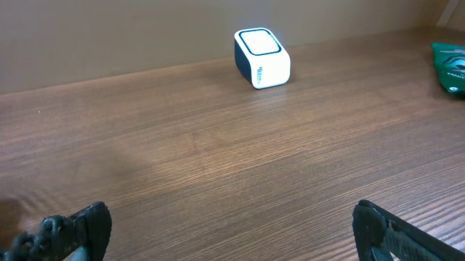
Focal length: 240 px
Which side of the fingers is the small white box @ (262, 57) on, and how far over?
Right by 0.056m.
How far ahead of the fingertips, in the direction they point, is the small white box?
~0.407m.
